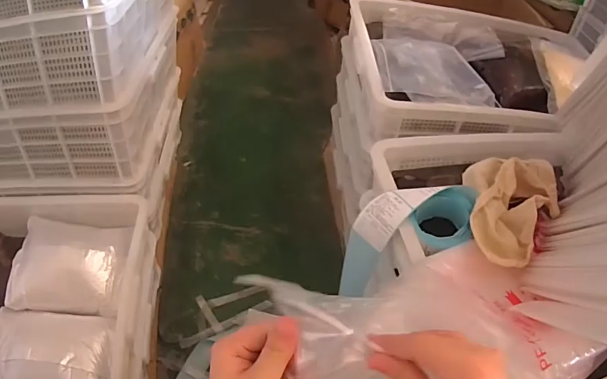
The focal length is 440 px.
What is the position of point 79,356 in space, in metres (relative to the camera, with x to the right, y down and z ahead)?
(-0.365, 0.239, 0.586)

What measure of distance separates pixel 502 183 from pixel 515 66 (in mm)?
386

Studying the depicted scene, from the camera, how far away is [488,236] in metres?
0.452

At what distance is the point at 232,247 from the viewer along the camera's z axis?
43.44 inches

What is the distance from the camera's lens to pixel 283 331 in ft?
0.895

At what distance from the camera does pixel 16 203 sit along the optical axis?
0.794 m

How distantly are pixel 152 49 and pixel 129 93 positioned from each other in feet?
0.506

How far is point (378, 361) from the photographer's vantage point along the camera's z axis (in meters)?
0.254

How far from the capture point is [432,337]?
0.242 metres

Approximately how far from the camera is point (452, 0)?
4.458ft

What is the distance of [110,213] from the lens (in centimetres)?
74.2

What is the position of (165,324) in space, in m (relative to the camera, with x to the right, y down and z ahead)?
(-0.335, 0.302, 0.962)

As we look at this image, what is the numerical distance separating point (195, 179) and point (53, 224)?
58.0 centimetres

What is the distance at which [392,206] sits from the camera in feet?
1.650

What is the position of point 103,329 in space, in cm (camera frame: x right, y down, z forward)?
(-34.1, 21.3, 64.6)
